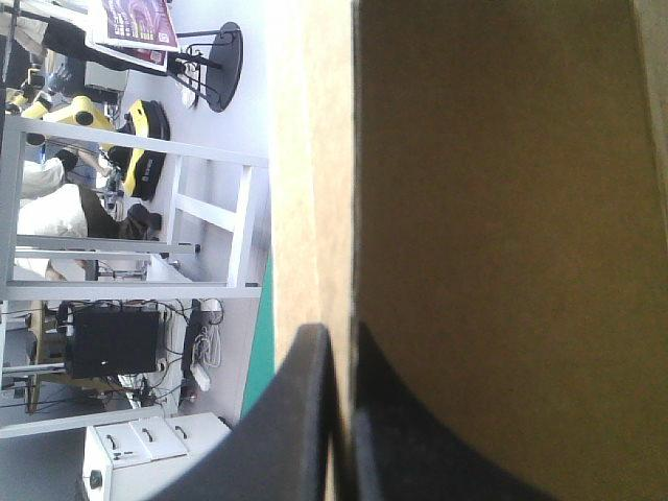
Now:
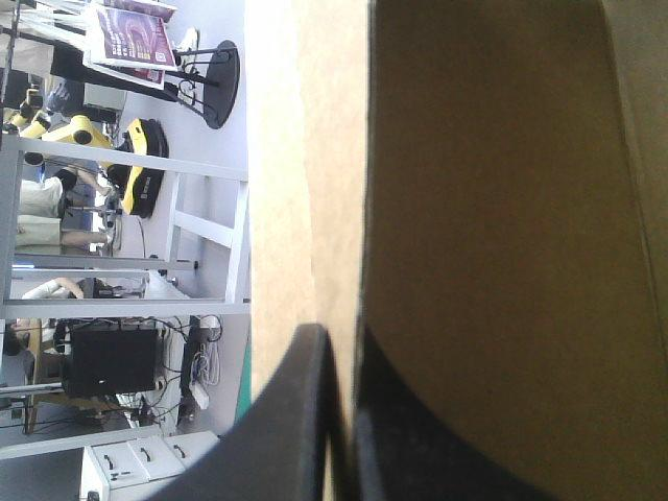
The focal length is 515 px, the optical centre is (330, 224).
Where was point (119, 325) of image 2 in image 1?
[121, 307]
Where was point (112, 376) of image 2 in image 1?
[113, 357]
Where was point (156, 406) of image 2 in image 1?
[157, 387]
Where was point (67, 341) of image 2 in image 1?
[69, 323]
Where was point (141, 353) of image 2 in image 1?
[143, 335]
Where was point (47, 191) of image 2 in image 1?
[48, 172]
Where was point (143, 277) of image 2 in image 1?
[145, 259]
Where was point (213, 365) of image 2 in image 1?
[214, 348]
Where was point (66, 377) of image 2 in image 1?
[68, 357]
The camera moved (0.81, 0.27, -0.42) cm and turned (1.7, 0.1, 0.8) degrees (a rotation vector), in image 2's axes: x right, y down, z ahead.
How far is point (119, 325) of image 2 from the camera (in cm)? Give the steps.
Match in image 1: (121, 307)
Lens distortion: small
Corrected for the turn = (121, 307) rotated by (-1.7, -0.1, -0.8) degrees = (120, 326)
Disparity in x = 120 - 119 = 1 px, too small to triangulate
Depth by eye ~ 260.9 cm
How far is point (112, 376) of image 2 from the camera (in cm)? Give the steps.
Match in image 1: (113, 357)
Lens distortion: small
Corrected for the turn = (113, 357) rotated by (-1.7, -0.1, -0.8) degrees = (112, 377)
Disparity in y = 377 - 376 = 1 px, too small to triangulate
Depth by eye ~ 256.4 cm
